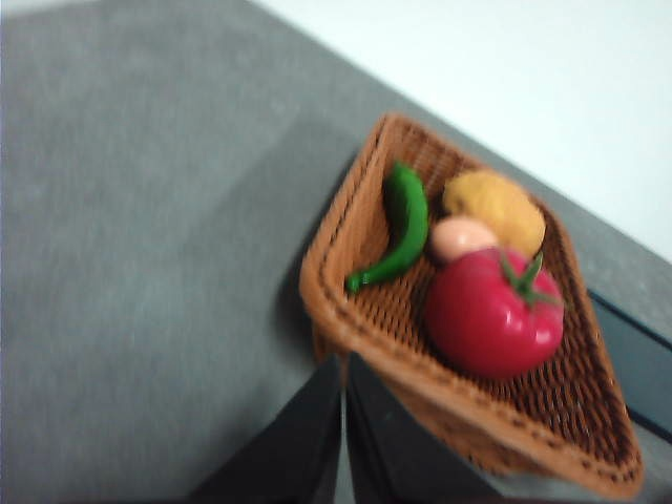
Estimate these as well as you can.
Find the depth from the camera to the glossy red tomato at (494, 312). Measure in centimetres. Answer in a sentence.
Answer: The glossy red tomato at (494, 312) sits 26.5 centimetres from the camera.
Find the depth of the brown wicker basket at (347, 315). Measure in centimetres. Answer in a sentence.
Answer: The brown wicker basket at (347, 315) sits 21.1 centimetres from the camera.
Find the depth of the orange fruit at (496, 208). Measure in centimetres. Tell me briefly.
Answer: The orange fruit at (496, 208) sits 38.9 centimetres from the camera.
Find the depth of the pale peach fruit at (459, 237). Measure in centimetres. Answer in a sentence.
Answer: The pale peach fruit at (459, 237) sits 35.9 centimetres from the camera.
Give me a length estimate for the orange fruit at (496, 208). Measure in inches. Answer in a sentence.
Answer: Measured along its longest side, the orange fruit at (496, 208) is about 3.6 inches.
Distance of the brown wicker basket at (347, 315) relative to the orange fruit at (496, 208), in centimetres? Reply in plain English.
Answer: Straight-line distance, the orange fruit at (496, 208) to the brown wicker basket at (347, 315): 22.5 centimetres.
